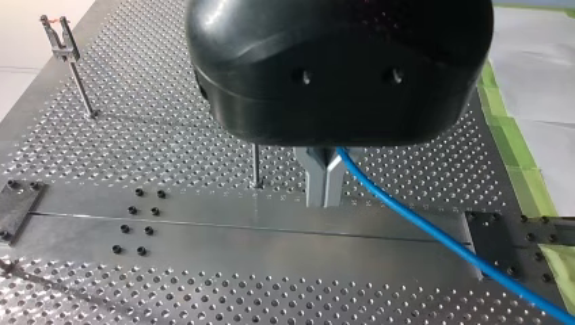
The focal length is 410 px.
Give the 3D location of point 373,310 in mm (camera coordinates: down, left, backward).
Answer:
(155, -93, -473)

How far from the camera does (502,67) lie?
2.685 ft

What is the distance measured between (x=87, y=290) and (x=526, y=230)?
56.2cm

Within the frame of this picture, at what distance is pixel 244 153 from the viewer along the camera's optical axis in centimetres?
63.0

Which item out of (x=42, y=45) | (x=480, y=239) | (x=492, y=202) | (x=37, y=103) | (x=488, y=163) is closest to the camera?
(x=480, y=239)

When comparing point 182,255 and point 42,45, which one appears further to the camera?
point 42,45

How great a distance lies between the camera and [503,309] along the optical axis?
485 mm

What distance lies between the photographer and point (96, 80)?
73.2 centimetres

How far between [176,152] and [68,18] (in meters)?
0.52

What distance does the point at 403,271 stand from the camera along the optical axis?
50.9 centimetres

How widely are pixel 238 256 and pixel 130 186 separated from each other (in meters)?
0.19

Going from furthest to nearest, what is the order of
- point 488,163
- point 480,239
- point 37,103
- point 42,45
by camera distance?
point 42,45, point 37,103, point 488,163, point 480,239

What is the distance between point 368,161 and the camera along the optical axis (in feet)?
2.06

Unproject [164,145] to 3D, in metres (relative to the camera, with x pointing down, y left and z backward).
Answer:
(-0.046, 0.196, -0.634)

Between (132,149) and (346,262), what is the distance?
36.1 cm

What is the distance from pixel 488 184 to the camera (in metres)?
0.61

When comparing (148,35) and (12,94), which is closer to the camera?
(12,94)

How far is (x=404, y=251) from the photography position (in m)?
0.53

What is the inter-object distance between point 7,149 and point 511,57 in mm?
922

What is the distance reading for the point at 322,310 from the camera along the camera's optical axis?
0.47m

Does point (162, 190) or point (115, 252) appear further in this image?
point (162, 190)

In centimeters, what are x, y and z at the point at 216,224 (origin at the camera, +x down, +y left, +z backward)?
(6.5, 10.0, -54.3)

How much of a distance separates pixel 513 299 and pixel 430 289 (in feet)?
0.32
